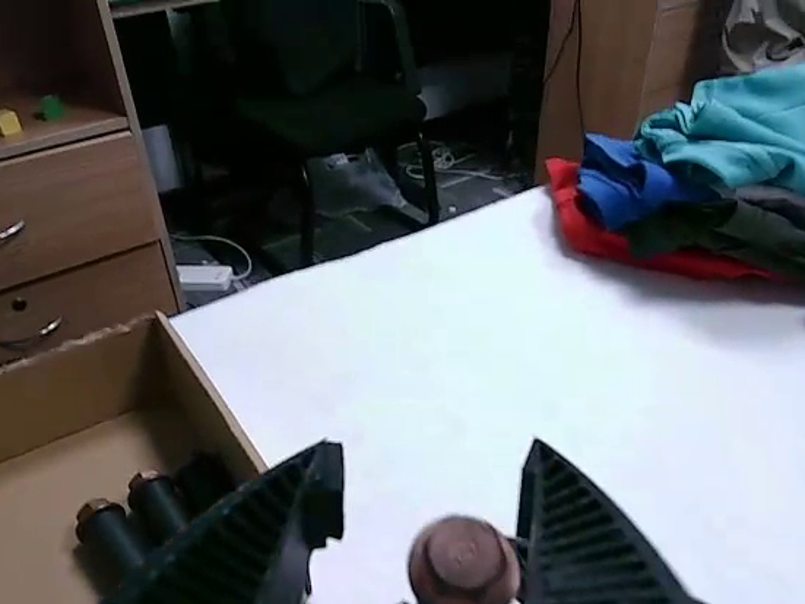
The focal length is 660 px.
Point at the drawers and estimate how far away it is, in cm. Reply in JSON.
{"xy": [10, 220], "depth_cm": 101.2}
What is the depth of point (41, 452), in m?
0.336
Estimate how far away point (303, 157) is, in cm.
166.1
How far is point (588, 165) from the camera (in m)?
0.518
